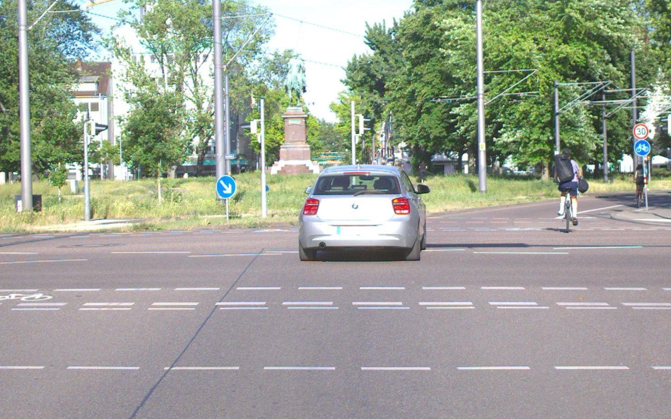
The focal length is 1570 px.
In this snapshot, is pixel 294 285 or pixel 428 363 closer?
pixel 428 363

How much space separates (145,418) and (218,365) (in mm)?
2338

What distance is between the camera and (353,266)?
2158cm

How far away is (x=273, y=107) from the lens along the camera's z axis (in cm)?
4677

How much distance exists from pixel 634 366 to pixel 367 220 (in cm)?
1042

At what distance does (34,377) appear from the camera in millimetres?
10978

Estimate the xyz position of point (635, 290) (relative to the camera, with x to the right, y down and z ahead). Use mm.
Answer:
(3402, 907, 17856)

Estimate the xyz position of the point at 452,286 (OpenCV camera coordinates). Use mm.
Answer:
(1342, 884, 18062)

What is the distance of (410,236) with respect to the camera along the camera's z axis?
21.9 m

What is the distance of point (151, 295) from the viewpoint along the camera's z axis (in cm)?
1736

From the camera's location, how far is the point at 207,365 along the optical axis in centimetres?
1172

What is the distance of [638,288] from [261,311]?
480 centimetres

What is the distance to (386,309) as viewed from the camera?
15643 mm

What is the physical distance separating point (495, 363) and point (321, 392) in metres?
1.90

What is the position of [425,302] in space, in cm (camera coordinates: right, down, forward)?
(94, 96, 1630)

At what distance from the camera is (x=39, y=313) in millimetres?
15449

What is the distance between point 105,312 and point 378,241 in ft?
22.7

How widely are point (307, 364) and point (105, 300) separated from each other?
17.4 ft

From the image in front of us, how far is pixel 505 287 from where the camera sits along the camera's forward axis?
18.1 m
